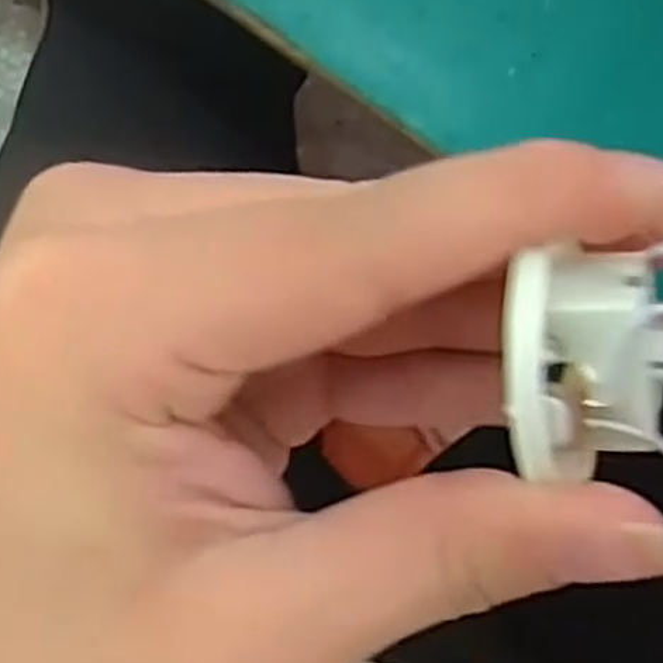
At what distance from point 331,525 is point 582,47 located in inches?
6.00

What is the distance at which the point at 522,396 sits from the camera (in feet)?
0.413

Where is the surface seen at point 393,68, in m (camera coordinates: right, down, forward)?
(0.015, -0.063, 0.243)

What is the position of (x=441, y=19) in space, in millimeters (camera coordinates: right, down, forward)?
(26, -75, 242)

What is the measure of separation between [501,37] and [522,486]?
144 millimetres

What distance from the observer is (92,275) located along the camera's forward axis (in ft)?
0.394

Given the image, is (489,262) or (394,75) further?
(394,75)

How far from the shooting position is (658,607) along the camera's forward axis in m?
0.358

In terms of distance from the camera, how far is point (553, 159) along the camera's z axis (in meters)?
0.126

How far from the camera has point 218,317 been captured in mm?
120

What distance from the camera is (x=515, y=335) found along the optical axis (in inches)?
4.92

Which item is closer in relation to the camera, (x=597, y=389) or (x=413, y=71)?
(x=597, y=389)

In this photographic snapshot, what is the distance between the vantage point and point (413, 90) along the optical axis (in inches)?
9.55

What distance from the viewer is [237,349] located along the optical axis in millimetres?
122

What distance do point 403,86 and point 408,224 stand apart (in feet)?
0.422

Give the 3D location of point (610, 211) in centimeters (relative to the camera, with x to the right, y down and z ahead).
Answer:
(3.5, -1.5, 12.8)

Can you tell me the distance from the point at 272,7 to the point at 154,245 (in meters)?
0.140

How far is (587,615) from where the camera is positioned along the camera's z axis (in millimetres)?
363

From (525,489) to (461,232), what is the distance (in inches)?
1.33

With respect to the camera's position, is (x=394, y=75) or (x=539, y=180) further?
(x=394, y=75)
